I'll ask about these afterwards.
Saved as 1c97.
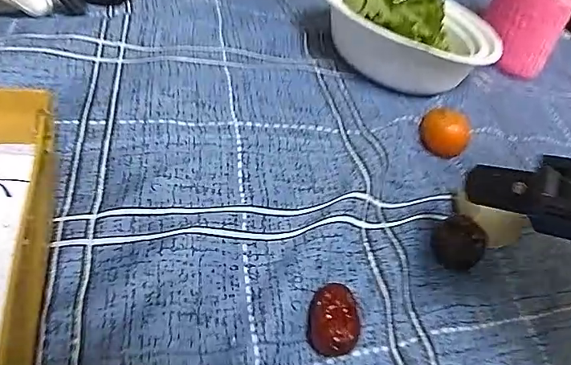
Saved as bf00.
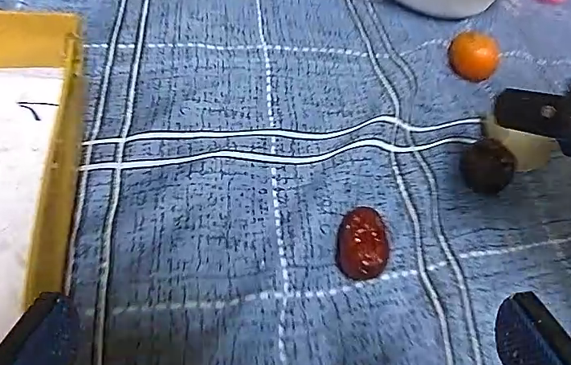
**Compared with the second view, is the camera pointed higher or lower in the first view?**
Higher

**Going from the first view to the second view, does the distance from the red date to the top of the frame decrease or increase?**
Decrease

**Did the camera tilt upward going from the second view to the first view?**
Yes

